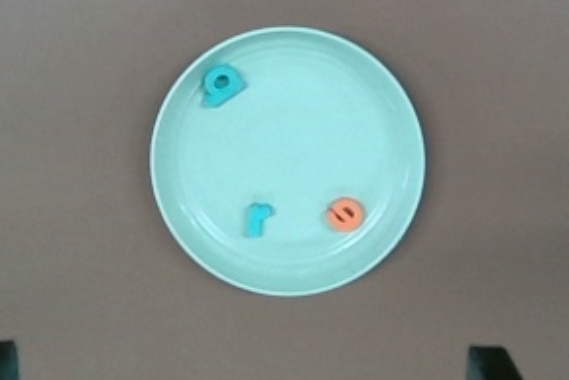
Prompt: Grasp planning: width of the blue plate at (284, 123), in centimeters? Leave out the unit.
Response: 20.0

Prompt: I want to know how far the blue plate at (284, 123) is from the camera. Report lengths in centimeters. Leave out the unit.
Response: 56.9

